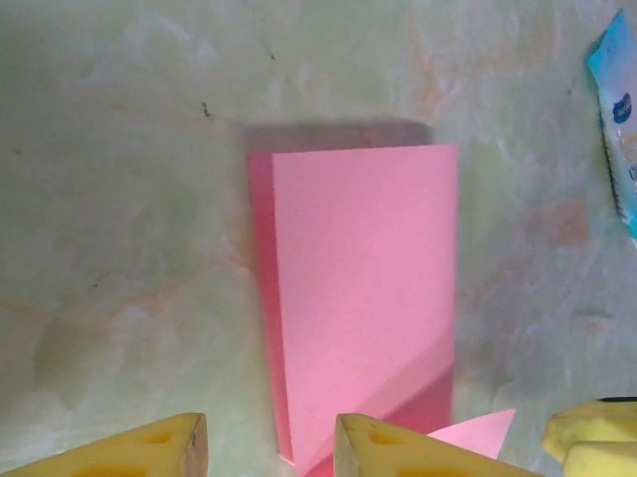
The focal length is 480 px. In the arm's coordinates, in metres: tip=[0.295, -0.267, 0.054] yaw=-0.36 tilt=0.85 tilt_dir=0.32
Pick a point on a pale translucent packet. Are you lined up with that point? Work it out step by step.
Pale translucent packet: pixel (614, 61)
Spot straight below the gripper: (171, 368)
Gap right in the picture ~ 0.330 m
Gap up in the picture ~ 0.164 m
Picture right, in the arm's axes = (cos(yaw), sin(yaw)) = (cos(-0.36), sin(-0.36)) = (0.936, -0.352)
Picture up, in the arm's axes = (-sin(yaw), cos(yaw)) = (0.352, 0.936)
Move = gap right * picture right + gap up * picture up = 0.330 * (0.936, -0.352) + 0.164 * (0.352, 0.936) = (0.367, 0.037) m
Goal = tip + move = (0.295, -0.267) + (0.367, 0.037) = (0.662, -0.230) m
Distance to move = sqrt(0.367**2 + 0.037**2) = 0.369 m
Lined up (within 0.02 m)? 0.369 >= 0.02, so no
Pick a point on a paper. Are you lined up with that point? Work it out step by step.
Paper: pixel (355, 225)
Spot straight below the gripper: (171, 368)
Gap right in the picture ~ 0.058 m
Gap up in the picture ~ 0.040 m
Picture right, in the arm's axes = (cos(yaw), sin(yaw)) = (cos(-0.36), sin(-0.36)) = (0.936, -0.352)
Picture up, in the arm's axes = (-sin(yaw), cos(yaw)) = (0.352, 0.936)
Move = gap right * picture right + gap up * picture up = 0.058 * (0.936, -0.352) + 0.040 * (0.352, 0.936) = (0.068, 0.017) m
Goal = tip + move = (0.295, -0.267) + (0.068, 0.017) = (0.363, -0.250) m
Distance to move = sqrt(0.068**2 + 0.017**2) = 0.070 m
Lined up (within 0.02 m)? 0.070 >= 0.02, so no
